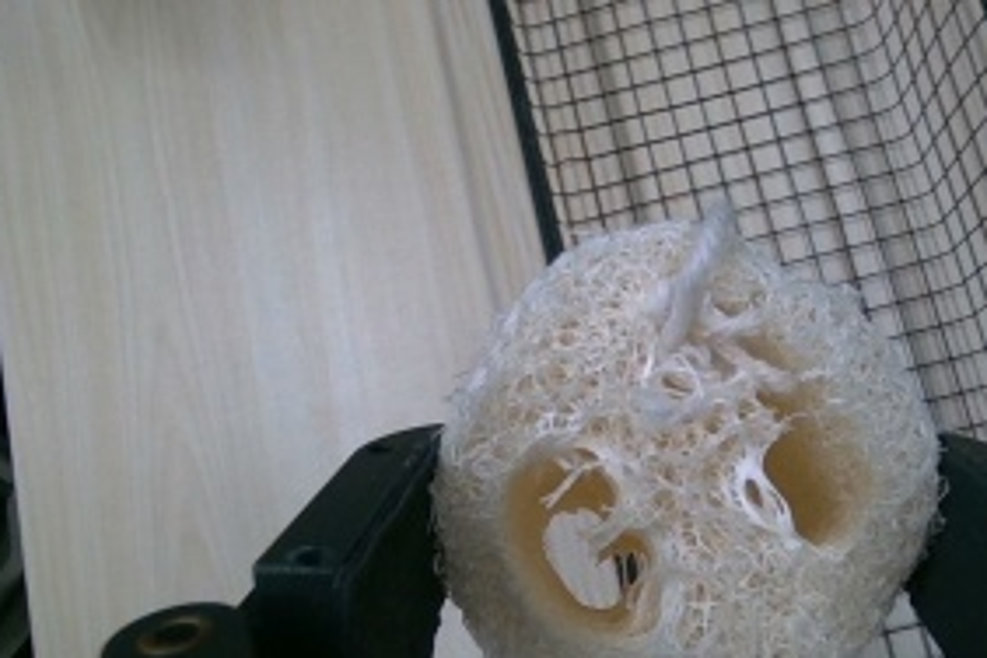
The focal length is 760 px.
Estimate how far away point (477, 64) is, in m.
0.321
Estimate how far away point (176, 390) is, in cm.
31.1
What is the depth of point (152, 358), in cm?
31.4
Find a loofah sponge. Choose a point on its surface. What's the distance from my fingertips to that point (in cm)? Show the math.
Where the fingertips would meet: pixel (664, 463), depth ~ 11.2 cm
Loofah sponge: pixel (684, 481), depth ~ 7.8 cm
Ahead = object depth - fingertip depth = 7.8 - 11.2 = -3.4 cm
Right of the fingertips ~ -0.1 cm
Down from the fingertips ~ 0.0 cm
Straight-line distance = sqrt(ahead**2 + right**2 + down**2) = sqrt((-3.4)**2 + (-0.1)**2 + 0.0**2) = 3.4 cm
